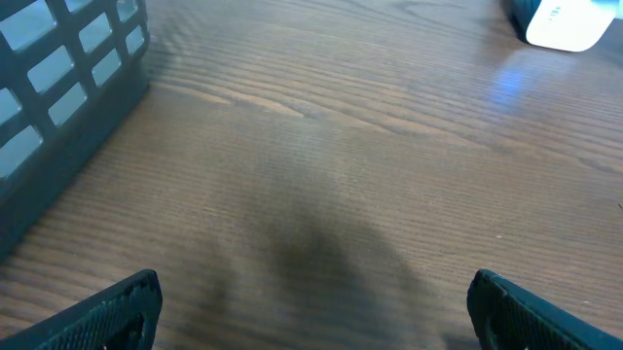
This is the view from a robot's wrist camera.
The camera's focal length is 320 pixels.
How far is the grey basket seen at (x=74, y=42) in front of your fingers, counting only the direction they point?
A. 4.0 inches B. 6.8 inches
A

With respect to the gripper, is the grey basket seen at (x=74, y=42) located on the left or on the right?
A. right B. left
B

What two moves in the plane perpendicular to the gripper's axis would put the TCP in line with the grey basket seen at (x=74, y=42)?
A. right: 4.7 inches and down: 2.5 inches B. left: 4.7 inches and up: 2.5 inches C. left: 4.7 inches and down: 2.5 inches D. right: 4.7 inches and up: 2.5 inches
B

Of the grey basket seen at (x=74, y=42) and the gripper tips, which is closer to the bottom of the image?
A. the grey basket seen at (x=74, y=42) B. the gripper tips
B

